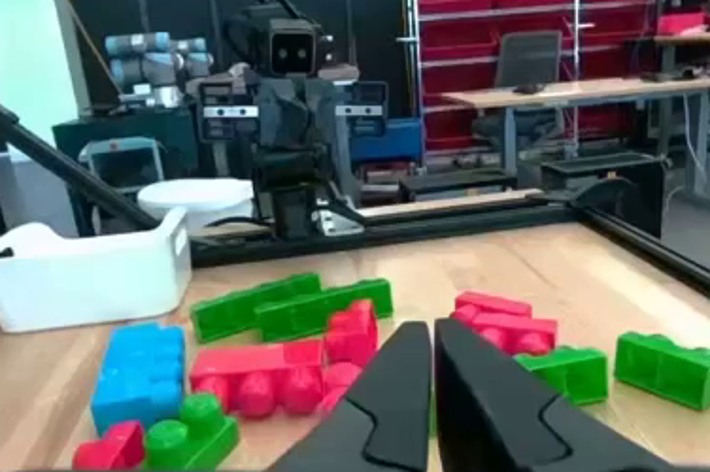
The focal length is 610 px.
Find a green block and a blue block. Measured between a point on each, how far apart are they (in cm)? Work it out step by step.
Green block: pixel (665, 369), depth ≈ 40.6 cm
Blue block: pixel (142, 378), depth ≈ 43.6 cm
Gap in the image plane ≈ 36.0 cm
Depth gap = 43.6 - 40.6 = 3.0 cm
Total distance = sqrt(gap in the image plane^2 + depth gap^2) = sqrt(36.0^2 + 3.0^2) = 36.1 cm
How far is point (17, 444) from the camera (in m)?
0.421
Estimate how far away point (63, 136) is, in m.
2.558
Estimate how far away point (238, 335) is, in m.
0.559
